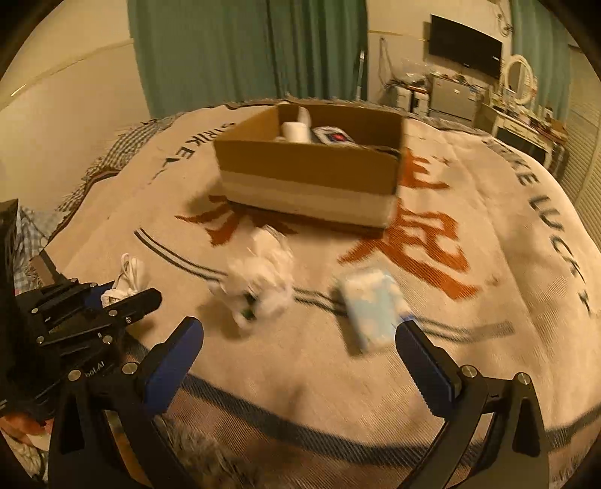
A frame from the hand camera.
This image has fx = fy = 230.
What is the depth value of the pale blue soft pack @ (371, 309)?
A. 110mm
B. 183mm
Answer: B
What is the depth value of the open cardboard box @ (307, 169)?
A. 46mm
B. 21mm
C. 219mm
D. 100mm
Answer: C
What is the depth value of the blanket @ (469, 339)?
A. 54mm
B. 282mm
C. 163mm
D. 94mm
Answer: C
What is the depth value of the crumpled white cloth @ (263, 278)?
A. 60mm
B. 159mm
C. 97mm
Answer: B
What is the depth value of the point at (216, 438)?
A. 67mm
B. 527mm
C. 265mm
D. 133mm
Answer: D
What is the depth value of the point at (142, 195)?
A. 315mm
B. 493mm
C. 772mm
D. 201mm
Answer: A
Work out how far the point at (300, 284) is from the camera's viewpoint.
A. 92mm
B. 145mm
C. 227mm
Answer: C
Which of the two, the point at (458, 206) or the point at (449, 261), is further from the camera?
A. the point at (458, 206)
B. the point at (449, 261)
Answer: A
